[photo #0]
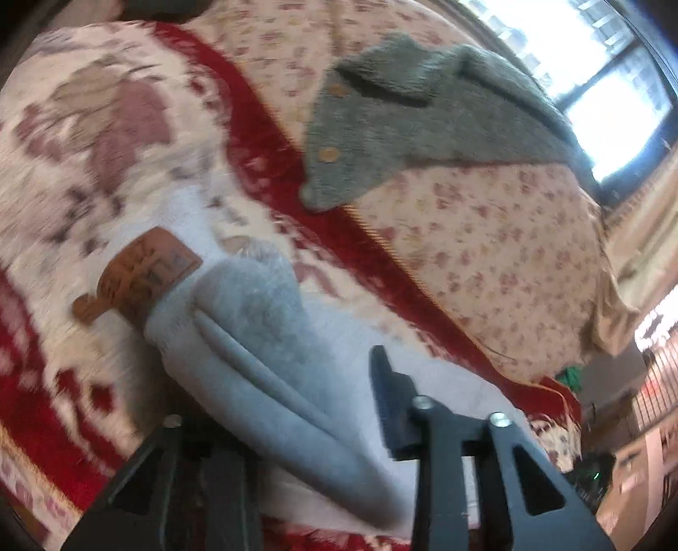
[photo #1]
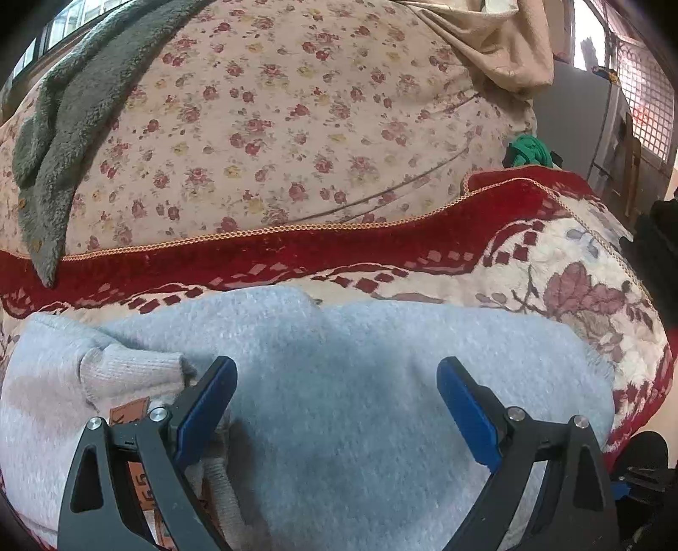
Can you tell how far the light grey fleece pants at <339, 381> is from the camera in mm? 146
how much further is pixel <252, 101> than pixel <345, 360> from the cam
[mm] 168
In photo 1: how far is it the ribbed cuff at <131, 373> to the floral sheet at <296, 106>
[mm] 423
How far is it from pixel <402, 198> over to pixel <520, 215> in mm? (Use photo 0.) 293
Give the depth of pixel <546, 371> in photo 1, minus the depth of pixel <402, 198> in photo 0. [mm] -285
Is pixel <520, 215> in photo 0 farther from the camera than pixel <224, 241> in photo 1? yep
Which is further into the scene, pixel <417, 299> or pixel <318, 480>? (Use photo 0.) pixel <417, 299>
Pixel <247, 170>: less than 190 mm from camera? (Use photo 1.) nope
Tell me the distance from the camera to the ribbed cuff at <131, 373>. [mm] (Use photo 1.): 95
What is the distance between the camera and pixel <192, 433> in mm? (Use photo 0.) 63
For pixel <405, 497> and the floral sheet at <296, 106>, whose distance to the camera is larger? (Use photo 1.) floral sheet at <296, 106>
